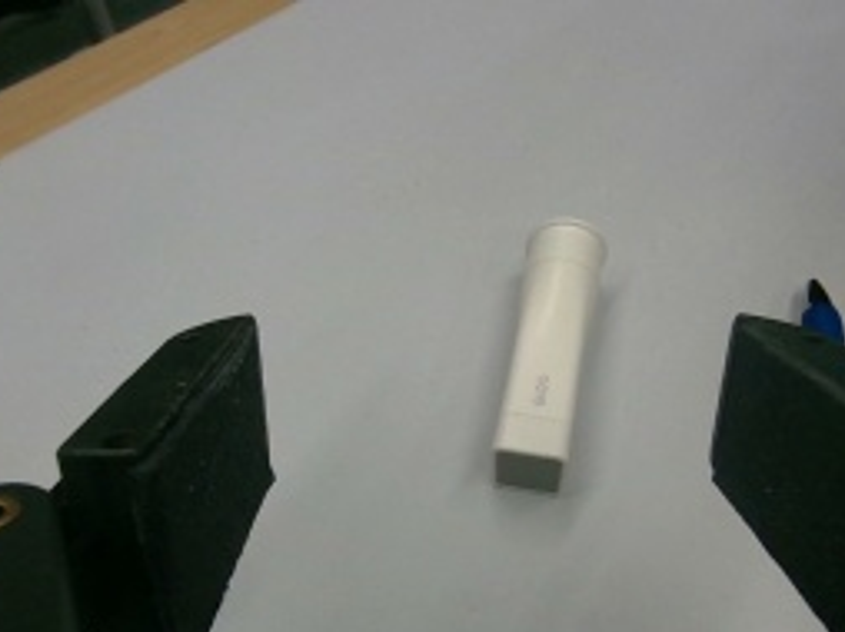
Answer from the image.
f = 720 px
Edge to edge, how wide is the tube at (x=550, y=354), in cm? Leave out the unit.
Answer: 1.9
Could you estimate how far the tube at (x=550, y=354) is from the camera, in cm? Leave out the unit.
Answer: 20.2
